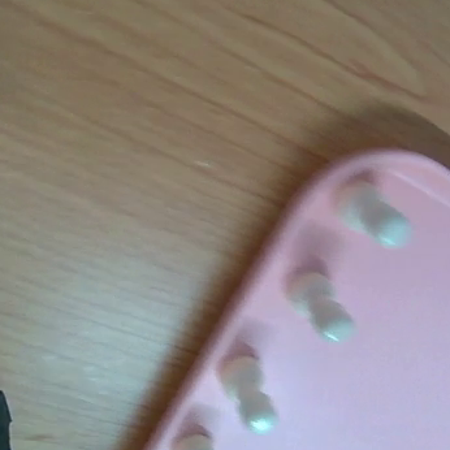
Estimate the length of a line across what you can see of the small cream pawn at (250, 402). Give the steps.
Physical size ≈ 2.7 cm
Edge pixels: (235, 359), (261, 433)
Apparent size = sqrt((261 - 235)^2 + (433 - 359)^2) = 78 px
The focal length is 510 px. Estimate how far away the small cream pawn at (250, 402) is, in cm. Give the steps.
Depth = focal length * physical size / apparent size = 510 * 2.7 / 78 = 17.7 cm
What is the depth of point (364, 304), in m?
0.19
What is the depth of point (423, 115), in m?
0.17
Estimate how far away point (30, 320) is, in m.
0.16
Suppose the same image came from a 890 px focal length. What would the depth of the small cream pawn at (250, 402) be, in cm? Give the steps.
Depth = focal length * physical size / apparent size = 890 * 2.7 / 78 = 30.8 cm
